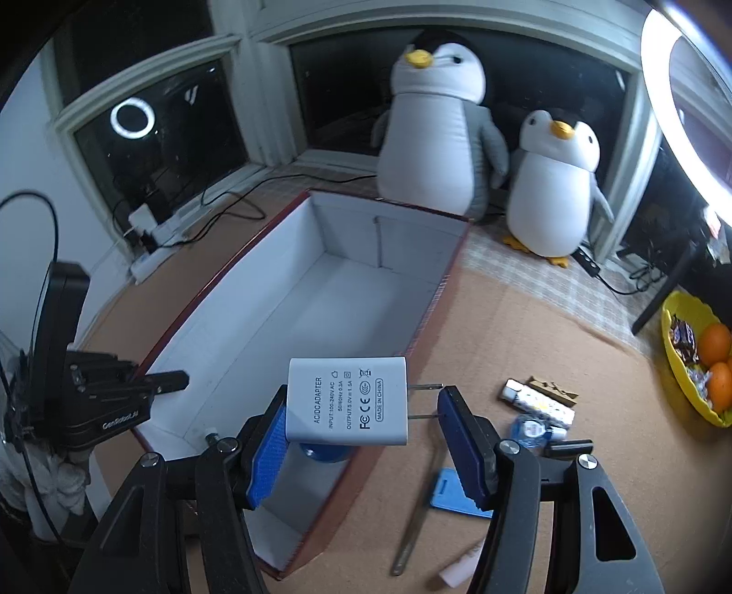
The straight-line distance between the blue lid at x=327, y=453 and the spot at pixel x=508, y=462 is 0.18 metres.
Straight-line distance, the metal strip at x=414, y=521 to the white USB stick at x=540, y=402: 0.16 metres.
The vector from the spot at pixel x=153, y=340 to the spot at pixel x=482, y=104 has a length of 0.56 metres.
The spot at pixel x=530, y=199 and the spot at pixel x=332, y=547 are 0.44 metres apart.
The z-distance from the camera to the white USB stick at x=540, y=402 is 0.22 metres.
